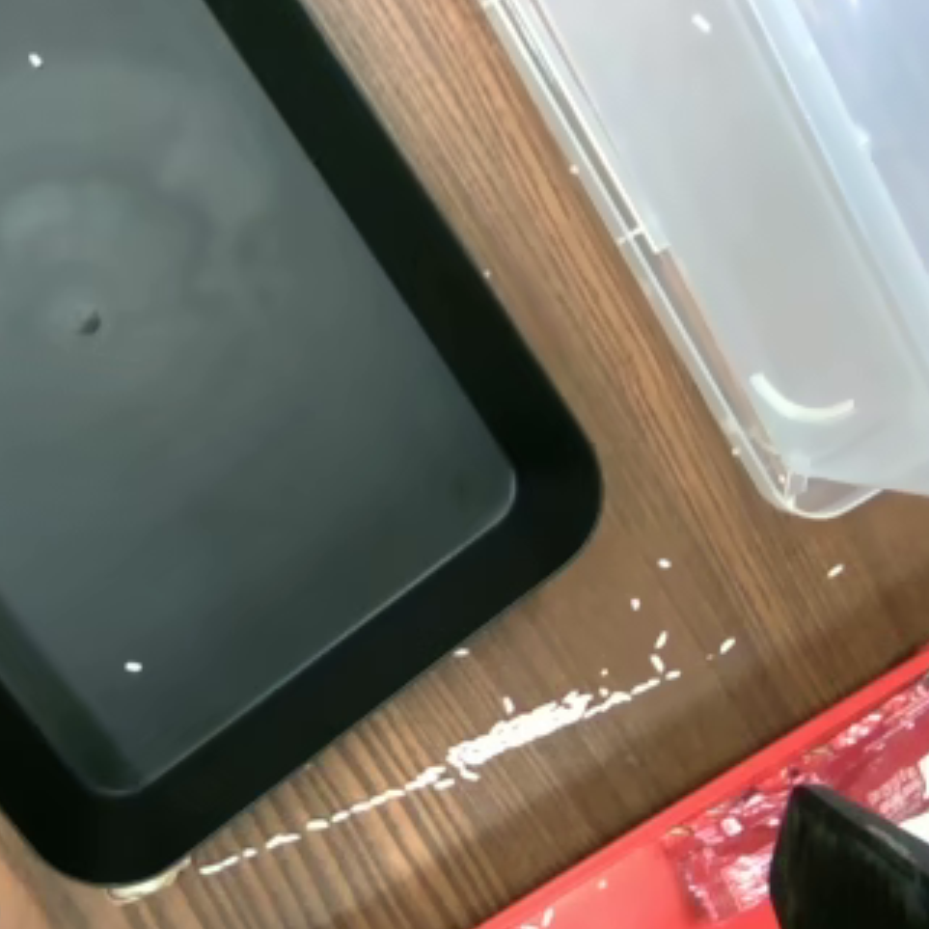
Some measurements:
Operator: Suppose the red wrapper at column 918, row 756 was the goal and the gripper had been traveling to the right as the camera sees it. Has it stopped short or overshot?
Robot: Stopped short.
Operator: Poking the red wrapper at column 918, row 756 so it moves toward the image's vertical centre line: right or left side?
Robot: Right.
